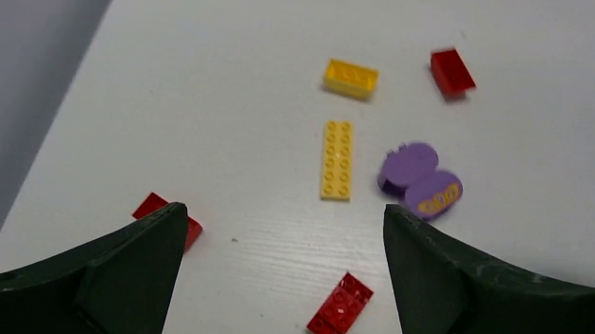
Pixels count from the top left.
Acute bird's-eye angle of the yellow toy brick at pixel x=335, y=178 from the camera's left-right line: 85°
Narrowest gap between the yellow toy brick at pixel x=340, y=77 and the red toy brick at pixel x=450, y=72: 3 inches
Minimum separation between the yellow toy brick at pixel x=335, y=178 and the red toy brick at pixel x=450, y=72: 5 inches
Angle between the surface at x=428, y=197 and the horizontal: 0°
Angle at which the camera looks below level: 64°
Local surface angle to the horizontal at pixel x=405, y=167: 1°
